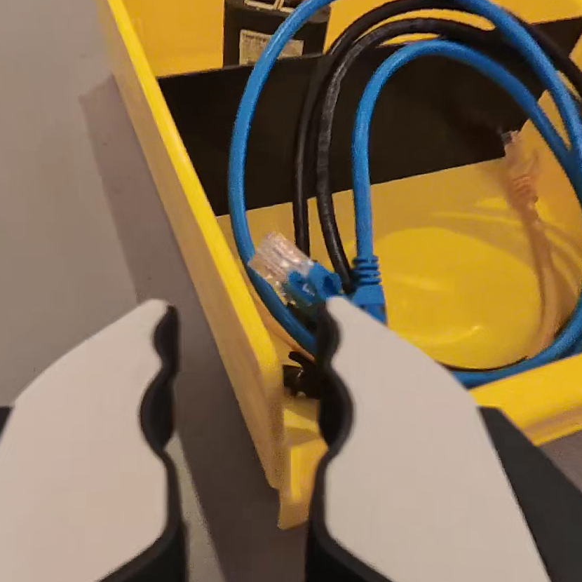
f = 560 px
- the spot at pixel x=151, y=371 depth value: 10 centimetres
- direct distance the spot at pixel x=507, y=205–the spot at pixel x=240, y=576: 22 centimetres
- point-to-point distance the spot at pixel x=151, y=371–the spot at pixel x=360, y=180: 12 centimetres
